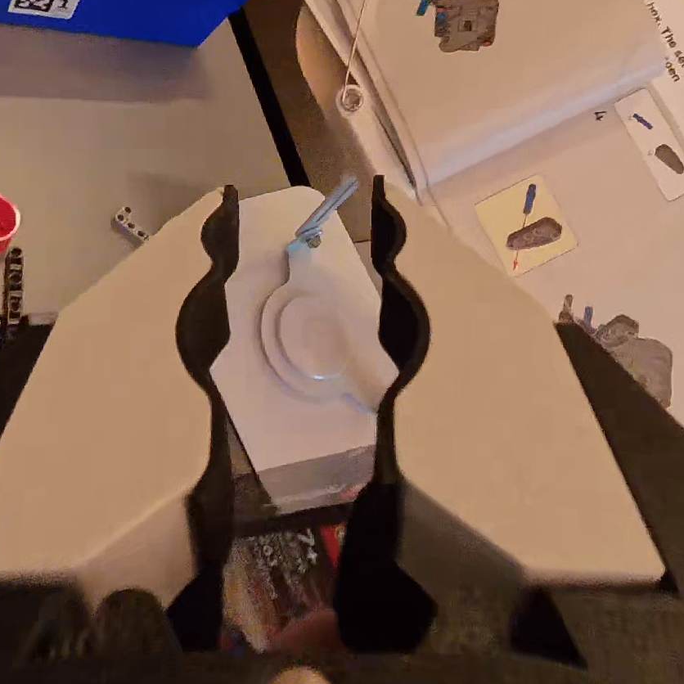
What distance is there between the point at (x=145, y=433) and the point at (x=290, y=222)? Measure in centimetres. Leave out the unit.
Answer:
43.4
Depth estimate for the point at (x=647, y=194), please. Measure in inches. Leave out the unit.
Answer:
12.6
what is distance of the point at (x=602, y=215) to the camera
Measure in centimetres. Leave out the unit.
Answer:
32.1
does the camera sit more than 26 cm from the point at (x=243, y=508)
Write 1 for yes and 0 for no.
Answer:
1
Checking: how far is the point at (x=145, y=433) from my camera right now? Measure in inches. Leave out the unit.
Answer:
3.0
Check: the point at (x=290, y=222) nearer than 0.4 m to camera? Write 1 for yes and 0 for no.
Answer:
0
